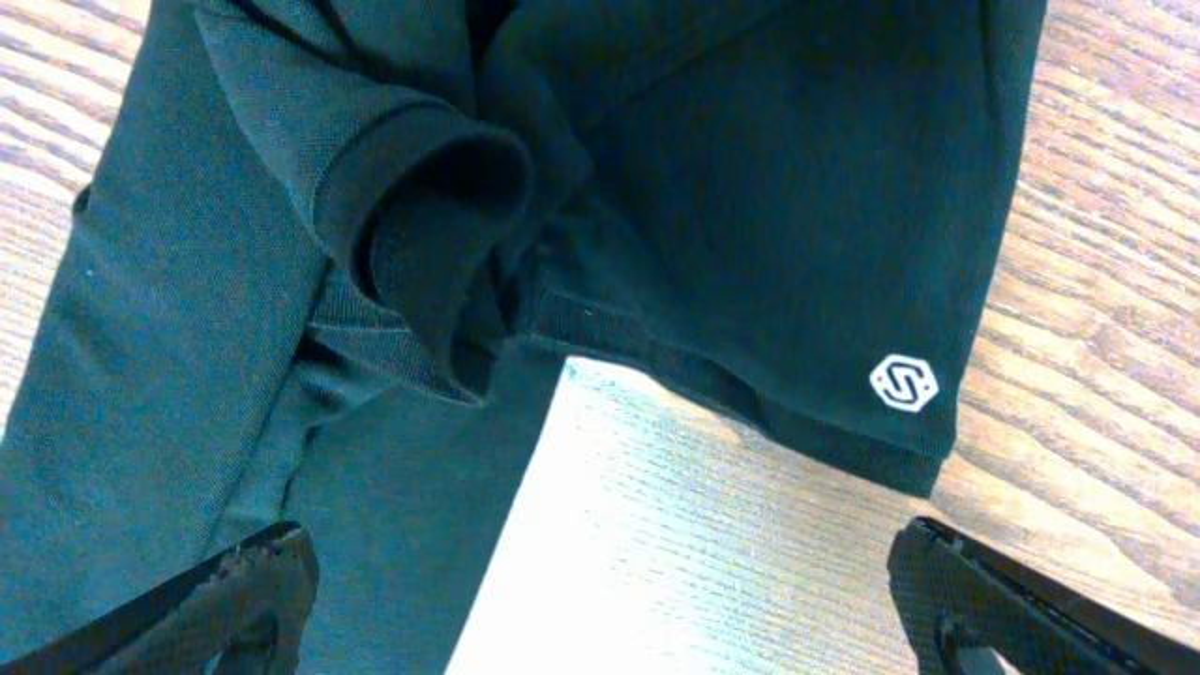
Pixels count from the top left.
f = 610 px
Tell me the width of the logo near column 902, row 375 in the real world. Measure in inches. Just the number. 0.7
Need depth of the logo near column 902, row 375 from the camera. Measure in inches. Just the number. 7.3
